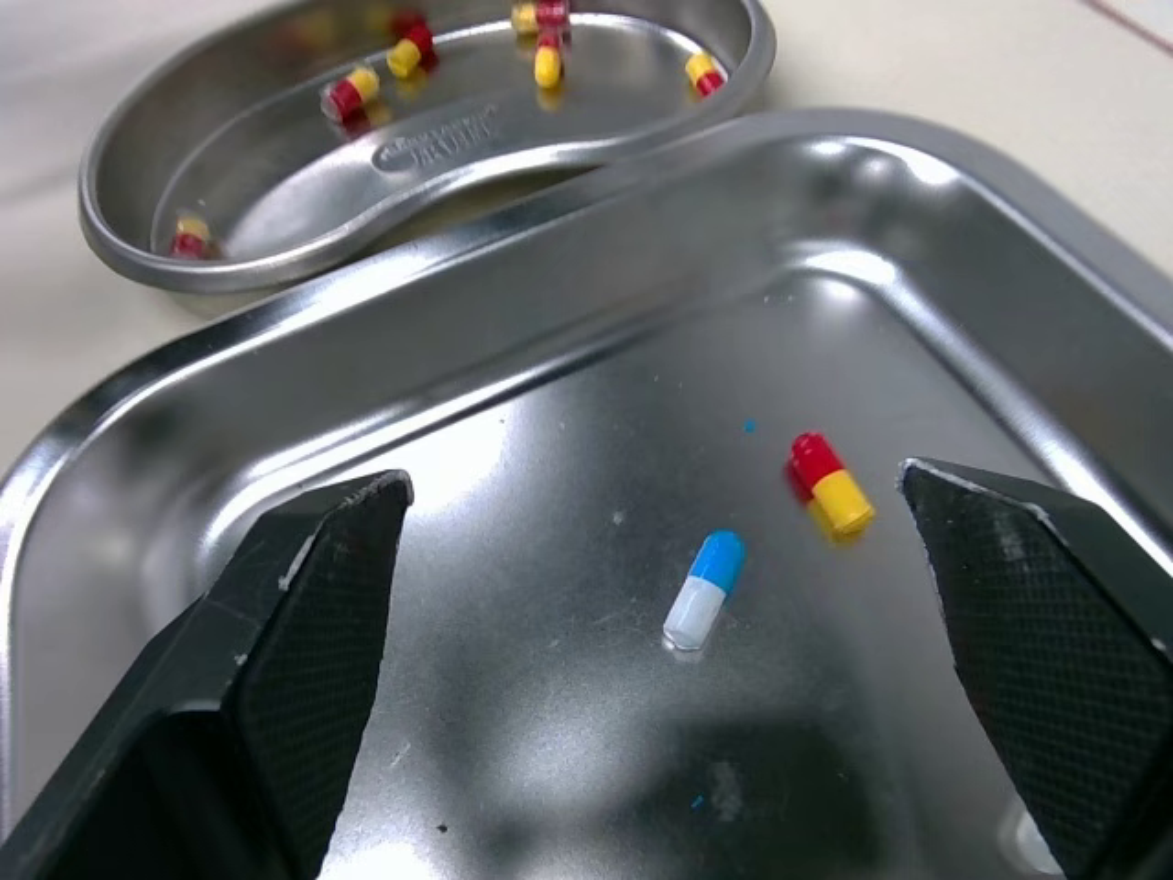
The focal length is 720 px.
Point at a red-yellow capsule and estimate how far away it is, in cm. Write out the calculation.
Position in the image: (356, 90)
Edges: (323, 112), (376, 76)
Size in the image = √((376 - 323)² + (112 - 76)²) = 64 px
Physical size ≈ 2.1 cm
Depth = focal length × physical size / size in the image = 720 × 2.1 / 64 = 23.6 cm
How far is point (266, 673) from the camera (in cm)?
6.1
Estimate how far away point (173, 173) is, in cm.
20.5
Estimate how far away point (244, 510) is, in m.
0.148
